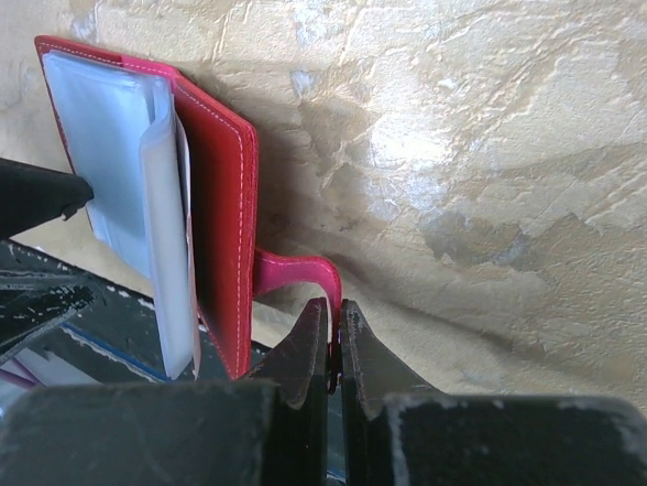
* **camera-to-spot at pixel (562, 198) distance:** 4.3 inches
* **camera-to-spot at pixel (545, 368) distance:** 5.2 inches
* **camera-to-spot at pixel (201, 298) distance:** 6.7 inches
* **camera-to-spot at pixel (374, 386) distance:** 2.9 inches
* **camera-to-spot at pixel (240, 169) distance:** 4.7 inches
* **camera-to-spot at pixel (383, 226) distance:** 5.7 inches
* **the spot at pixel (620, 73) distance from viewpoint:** 3.6 inches
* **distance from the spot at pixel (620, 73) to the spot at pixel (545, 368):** 3.4 inches
